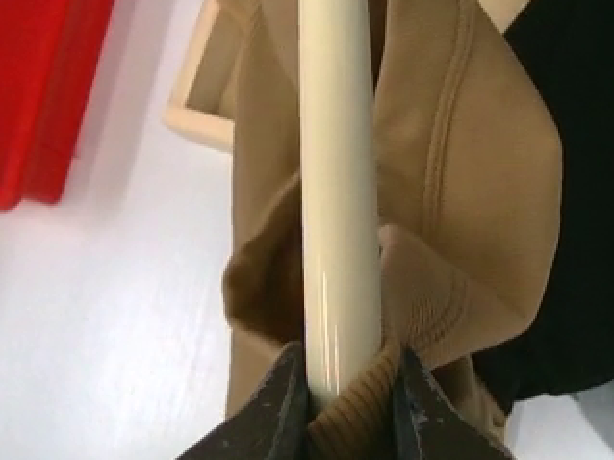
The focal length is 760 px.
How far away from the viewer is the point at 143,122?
62.5cm

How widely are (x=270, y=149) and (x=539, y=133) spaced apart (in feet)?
0.219

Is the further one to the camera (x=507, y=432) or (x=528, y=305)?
(x=507, y=432)

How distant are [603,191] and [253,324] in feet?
1.056

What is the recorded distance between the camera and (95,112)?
63.9 centimetres

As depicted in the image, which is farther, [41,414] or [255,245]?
[41,414]

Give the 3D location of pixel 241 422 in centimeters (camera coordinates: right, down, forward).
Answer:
(-0.8, 2.5, 9.9)

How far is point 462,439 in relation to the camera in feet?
0.298

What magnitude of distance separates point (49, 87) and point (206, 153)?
0.403 feet

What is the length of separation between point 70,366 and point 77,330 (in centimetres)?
2.9

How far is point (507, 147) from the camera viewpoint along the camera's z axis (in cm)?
18.1

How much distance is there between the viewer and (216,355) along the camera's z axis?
1.879 ft

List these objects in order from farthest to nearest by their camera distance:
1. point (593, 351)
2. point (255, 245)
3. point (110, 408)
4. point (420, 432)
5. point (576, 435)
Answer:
1. point (110, 408)
2. point (576, 435)
3. point (593, 351)
4. point (255, 245)
5. point (420, 432)

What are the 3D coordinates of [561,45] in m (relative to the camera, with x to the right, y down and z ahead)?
(0.140, -0.102, 0.405)

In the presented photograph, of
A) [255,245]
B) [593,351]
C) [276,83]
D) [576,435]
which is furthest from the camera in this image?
[576,435]

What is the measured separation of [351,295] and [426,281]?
41 millimetres

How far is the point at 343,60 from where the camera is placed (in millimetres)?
135

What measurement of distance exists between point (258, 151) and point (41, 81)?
423 millimetres

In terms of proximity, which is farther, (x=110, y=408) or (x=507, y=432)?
(x=110, y=408)

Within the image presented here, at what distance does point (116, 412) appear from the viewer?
58.8cm

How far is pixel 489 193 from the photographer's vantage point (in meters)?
0.181

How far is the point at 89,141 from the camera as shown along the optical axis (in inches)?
25.02

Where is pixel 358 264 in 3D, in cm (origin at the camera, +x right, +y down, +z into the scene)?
(0.9, 0.6, 12.5)
